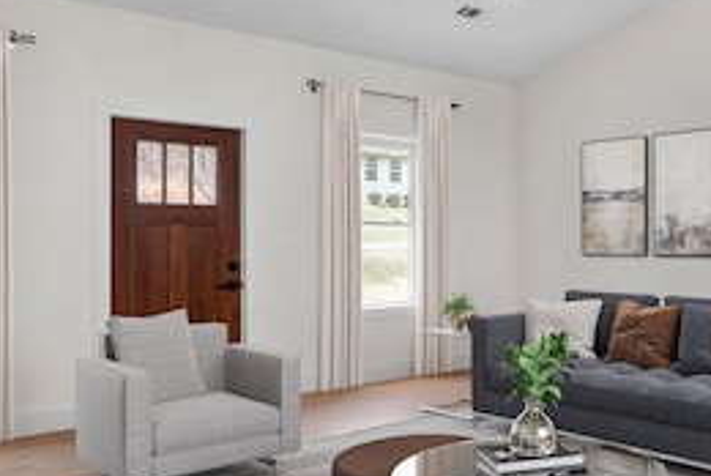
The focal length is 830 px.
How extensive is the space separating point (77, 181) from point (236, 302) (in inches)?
55.7

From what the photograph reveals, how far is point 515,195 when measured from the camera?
8081mm

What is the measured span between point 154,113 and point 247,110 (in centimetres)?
69

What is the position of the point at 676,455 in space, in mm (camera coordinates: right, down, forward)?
(1711, 1167, 4182)

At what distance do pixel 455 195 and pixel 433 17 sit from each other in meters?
1.83

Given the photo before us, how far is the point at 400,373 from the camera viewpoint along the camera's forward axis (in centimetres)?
745

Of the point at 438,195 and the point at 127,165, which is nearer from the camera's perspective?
the point at 127,165

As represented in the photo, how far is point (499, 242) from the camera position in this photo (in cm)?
796

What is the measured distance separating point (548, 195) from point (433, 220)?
1.18 metres

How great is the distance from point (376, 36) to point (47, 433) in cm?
365

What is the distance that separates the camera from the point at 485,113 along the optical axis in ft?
25.9

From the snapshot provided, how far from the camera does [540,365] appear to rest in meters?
3.16

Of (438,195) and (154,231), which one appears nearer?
(154,231)

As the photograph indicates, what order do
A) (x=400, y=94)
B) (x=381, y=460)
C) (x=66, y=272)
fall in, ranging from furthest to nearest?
1. (x=400, y=94)
2. (x=66, y=272)
3. (x=381, y=460)

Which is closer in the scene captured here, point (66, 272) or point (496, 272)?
point (66, 272)

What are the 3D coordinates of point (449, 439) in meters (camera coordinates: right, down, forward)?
(0.47, 0.96, 3.97)

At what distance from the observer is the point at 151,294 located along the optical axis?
248 inches

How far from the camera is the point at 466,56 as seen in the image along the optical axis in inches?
285

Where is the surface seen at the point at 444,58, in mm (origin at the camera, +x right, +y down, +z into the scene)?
(807, -1579, 7258)

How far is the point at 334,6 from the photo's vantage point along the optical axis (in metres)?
6.25

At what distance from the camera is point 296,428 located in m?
4.64

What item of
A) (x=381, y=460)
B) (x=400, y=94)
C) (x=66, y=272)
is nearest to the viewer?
(x=381, y=460)

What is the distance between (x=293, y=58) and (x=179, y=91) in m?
0.97
